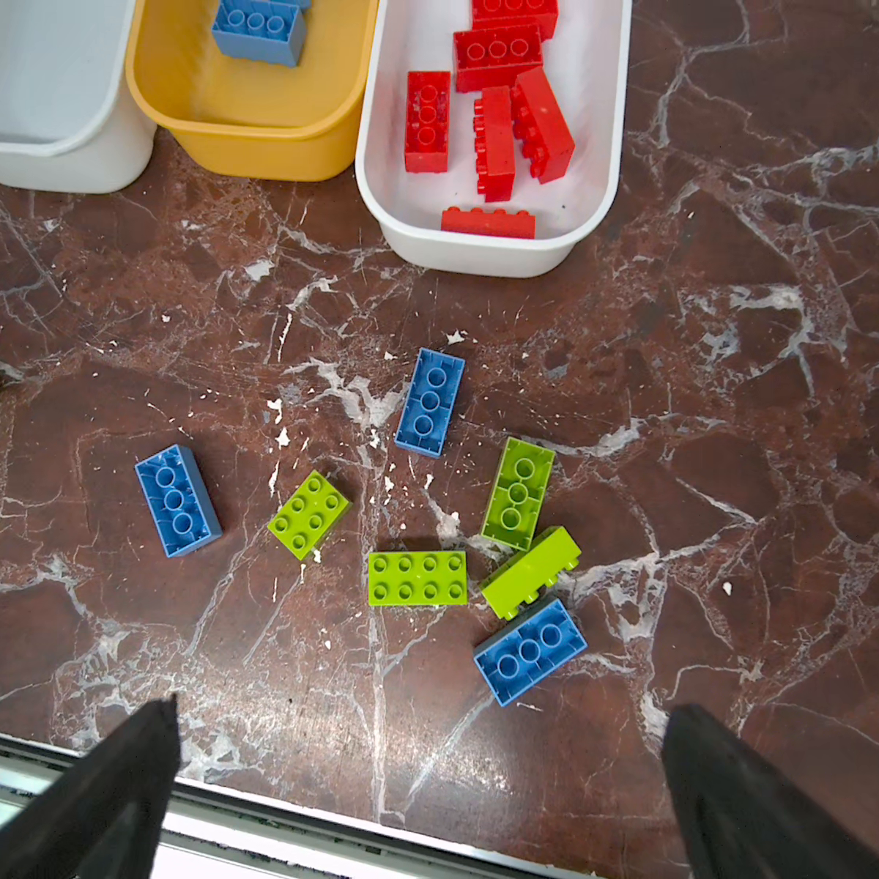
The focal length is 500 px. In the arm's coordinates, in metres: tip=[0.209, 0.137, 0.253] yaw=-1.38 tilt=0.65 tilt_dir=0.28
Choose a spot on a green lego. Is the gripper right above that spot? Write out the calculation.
Green lego: pixel (312, 510)
Where the gripper would land: (433, 594)
Offset right in the image ≈ -0.079 m
Offset up in the image ≈ 0.051 m
Image right, in the arm's axes = (cos(yaw), sin(yaw)) = (cos(-1.38), sin(-1.38)) = (0.190, -0.982)
Image up, in the arm's axes = (-sin(yaw), cos(yaw)) = (0.982, 0.190)
Move = offset right * image right + offset up * image up = -0.079 * (0.190, -0.982) + 0.051 * (0.982, 0.190) = (0.035, 0.087) m
Target = tip + move = (0.209, 0.137) + (0.035, 0.087) = (0.244, 0.224) m
Length of the move = sqrt(0.035^2 + 0.087^2) = 0.094 m
Lined up (within 0.02 m)? 0.094 >= 0.02, so no
